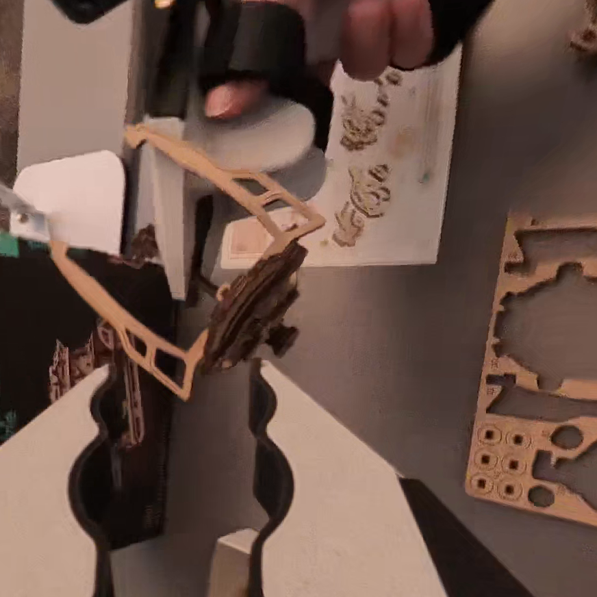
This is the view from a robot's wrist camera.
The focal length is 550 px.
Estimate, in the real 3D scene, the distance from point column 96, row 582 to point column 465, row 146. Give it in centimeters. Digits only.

28.4

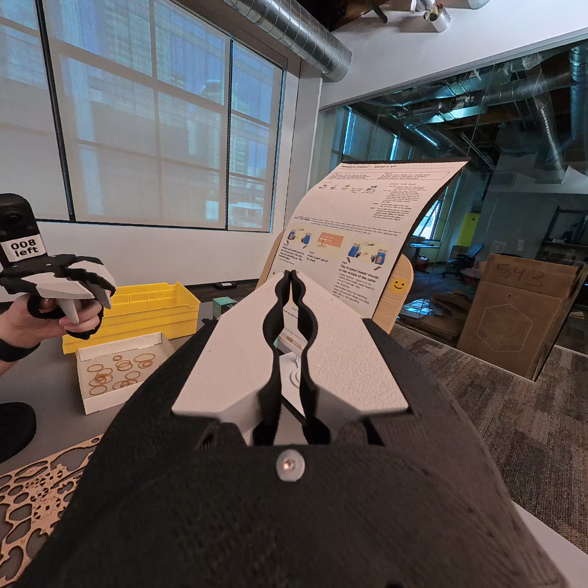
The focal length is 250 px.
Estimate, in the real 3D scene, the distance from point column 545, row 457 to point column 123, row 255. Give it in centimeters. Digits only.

362.5

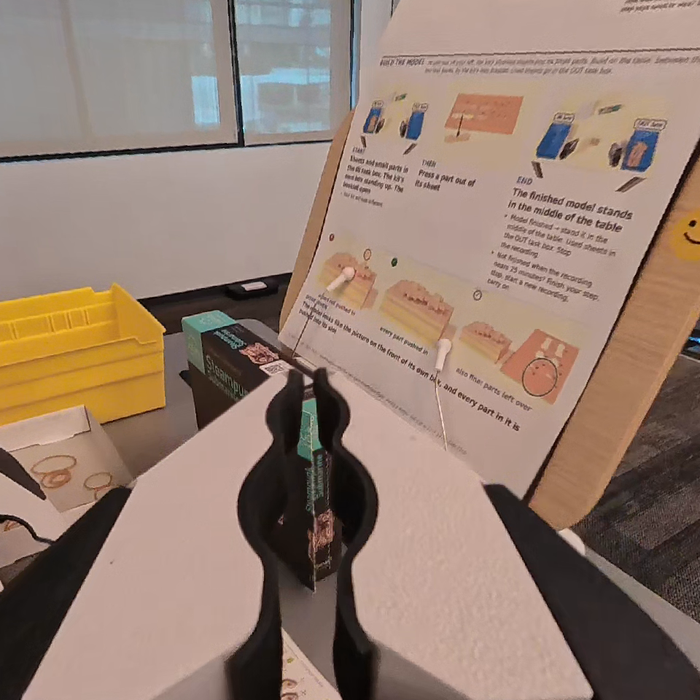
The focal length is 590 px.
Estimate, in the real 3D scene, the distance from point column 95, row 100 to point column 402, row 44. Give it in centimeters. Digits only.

277.2

